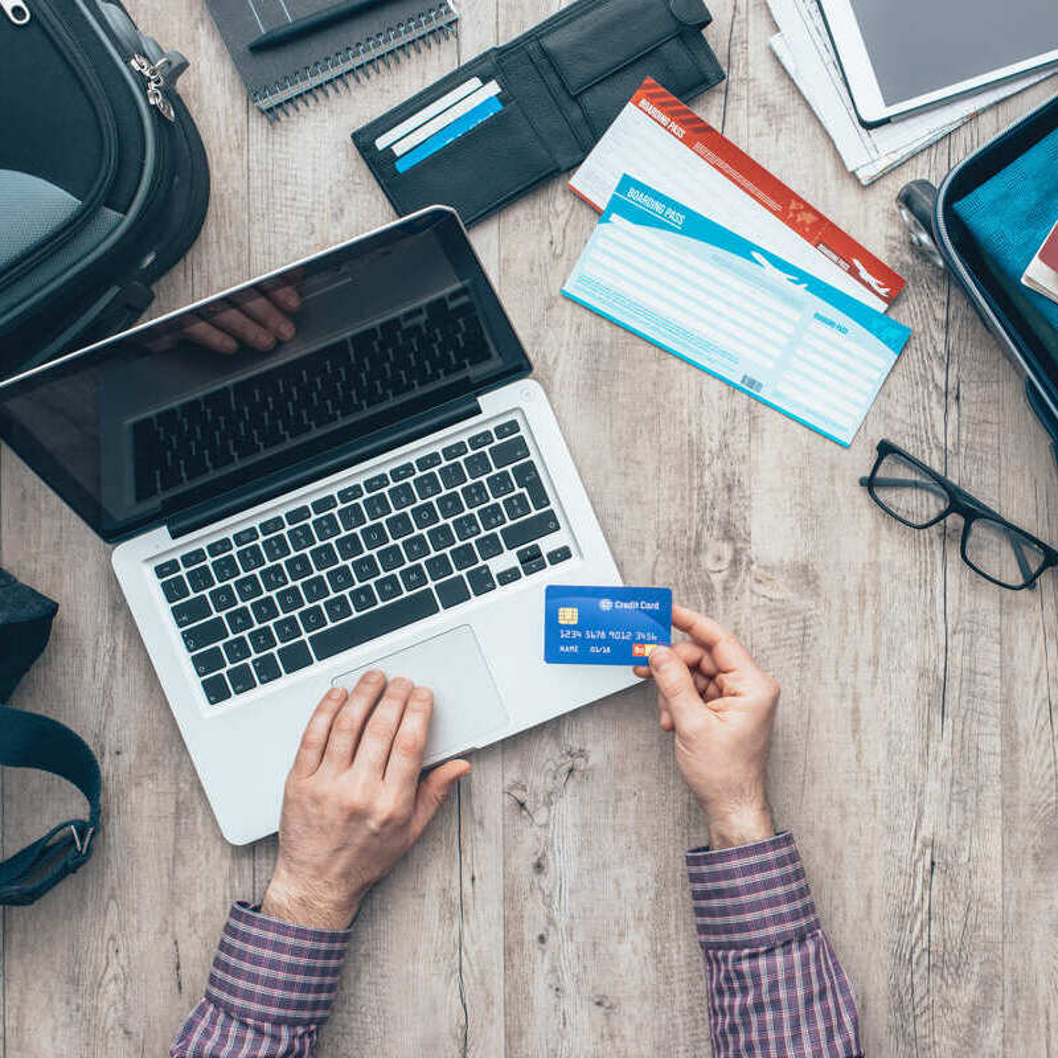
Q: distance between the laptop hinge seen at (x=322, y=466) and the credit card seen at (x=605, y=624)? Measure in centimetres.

23

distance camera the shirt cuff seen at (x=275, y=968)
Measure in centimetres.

87

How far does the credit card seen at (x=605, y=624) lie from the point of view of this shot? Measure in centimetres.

88

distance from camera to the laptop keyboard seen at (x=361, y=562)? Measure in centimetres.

88

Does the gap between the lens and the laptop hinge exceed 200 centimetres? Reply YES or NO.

NO

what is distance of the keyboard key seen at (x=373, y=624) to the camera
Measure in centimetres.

88

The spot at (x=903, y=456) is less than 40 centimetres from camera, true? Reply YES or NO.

NO

